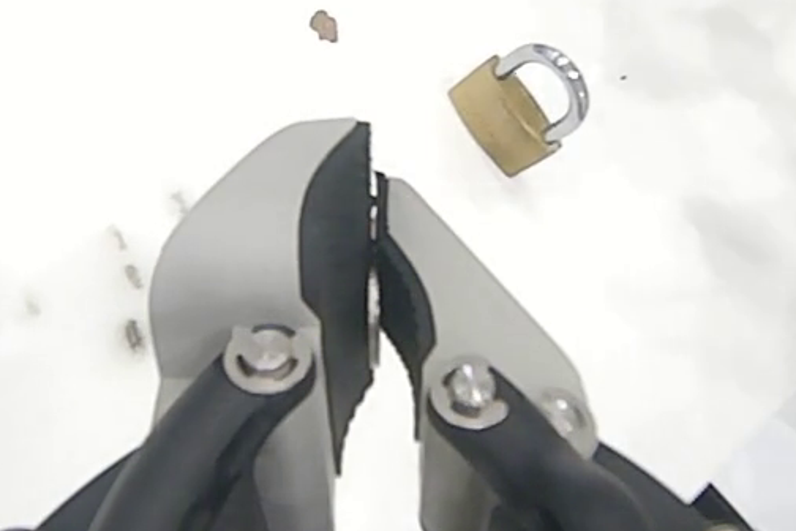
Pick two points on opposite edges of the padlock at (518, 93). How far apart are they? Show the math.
True size ≈ 4.3 cm
Endpoints: (494, 57), (557, 151)
Size in the image = √((557 − 494)² + (151 − 57)²) = 113 px
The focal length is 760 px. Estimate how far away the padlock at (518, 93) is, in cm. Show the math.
Depth = focal length × true size / size in the image = 760 × 4.3 / 113 = 28.9 cm
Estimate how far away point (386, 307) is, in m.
0.12
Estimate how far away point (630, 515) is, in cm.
7.4
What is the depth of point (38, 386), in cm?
22.9
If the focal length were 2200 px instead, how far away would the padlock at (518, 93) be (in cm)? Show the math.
Depth = focal length × true size / size in the image = 2200 × 4.3 / 113 = 83.7 cm
